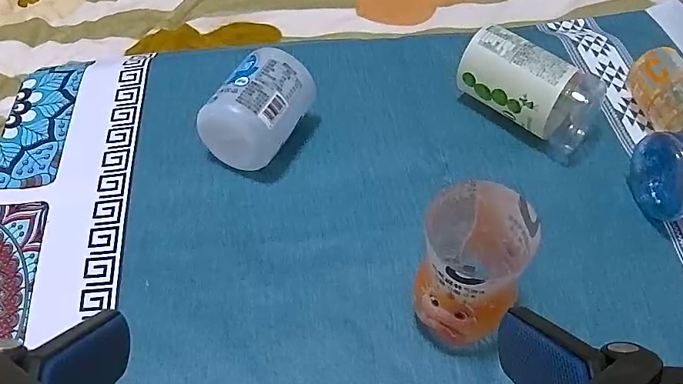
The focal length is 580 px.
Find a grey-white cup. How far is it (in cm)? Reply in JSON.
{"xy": [256, 109], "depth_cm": 37.9}
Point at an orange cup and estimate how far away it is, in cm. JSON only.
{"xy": [471, 265], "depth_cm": 26.4}
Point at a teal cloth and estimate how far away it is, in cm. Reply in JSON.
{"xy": [294, 265], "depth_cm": 37.2}
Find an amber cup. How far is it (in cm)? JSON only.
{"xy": [671, 92], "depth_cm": 38.8}
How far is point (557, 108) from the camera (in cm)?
38.7
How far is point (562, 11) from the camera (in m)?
0.810
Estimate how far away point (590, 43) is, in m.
0.507
